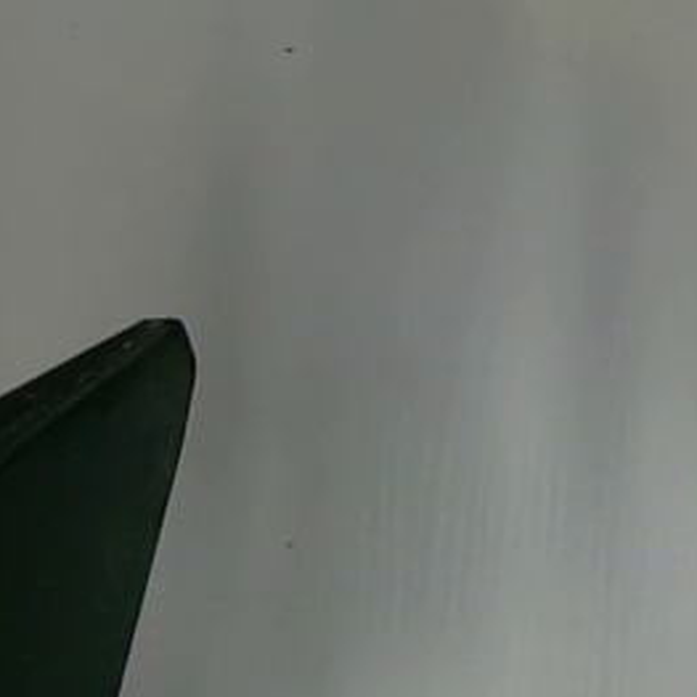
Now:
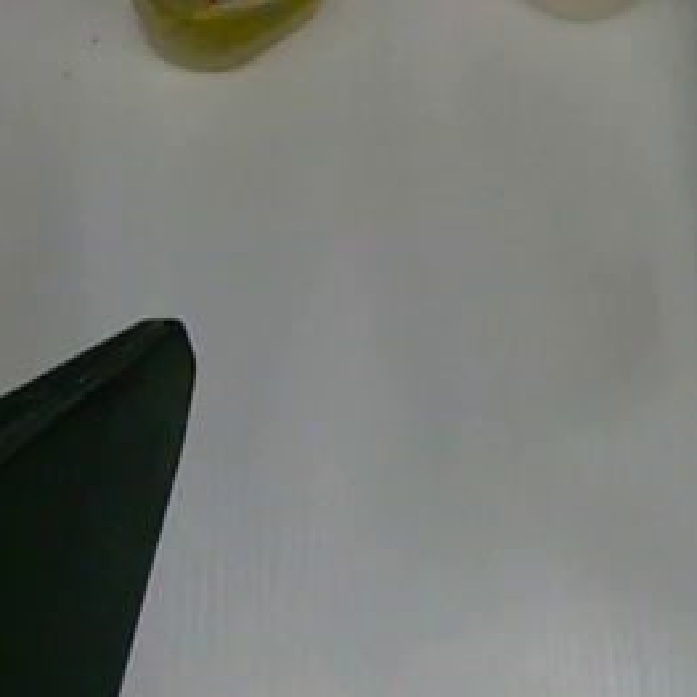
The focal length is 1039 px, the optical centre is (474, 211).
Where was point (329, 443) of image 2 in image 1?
[679, 349]
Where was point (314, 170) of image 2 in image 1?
[674, 66]
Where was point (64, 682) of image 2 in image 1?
on the gripper
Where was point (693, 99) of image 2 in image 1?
out of view
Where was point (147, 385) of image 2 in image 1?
on the gripper
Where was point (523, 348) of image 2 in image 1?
out of view
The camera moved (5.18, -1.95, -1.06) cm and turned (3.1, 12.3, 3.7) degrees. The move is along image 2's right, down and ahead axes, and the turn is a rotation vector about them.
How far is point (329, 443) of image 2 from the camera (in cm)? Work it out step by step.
In image 1: (679, 349)
Lens distortion: small
Corrected for the turn = (679, 349) rotated by (-3.1, -12.3, -3.7) degrees = (464, 397)
Parallax in x = 464 - 329 = 135 px
Pixels from centre = 464 - 474 = -10 px
Depth = (focal length · move right - pixels from centre · move ahead) / parallax = (1039 · 5.18 - (-10) · (-1.06)) / 135 = (5382.02 - 10.6) / 135 = 5371.42 / 135 = 39.8 cm
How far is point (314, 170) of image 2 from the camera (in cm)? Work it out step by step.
In image 1: (674, 66)
Lens distortion: small
Corrected for the turn = (674, 66) rotated by (-3.1, -12.3, -3.7) degrees = (440, 120)
Parallax in x = 440 - 314 = 126 px
Pixels from centre = 440 - 474 = -34 px
Depth = (focal length · move right - pixels from centre · move ahead) / parallax = (1039 · 5.18 - (-34) · (-1.06)) / 126 = (5382.02 - 36.04) / 126 = 5345.98 / 126 = 42.4 cm
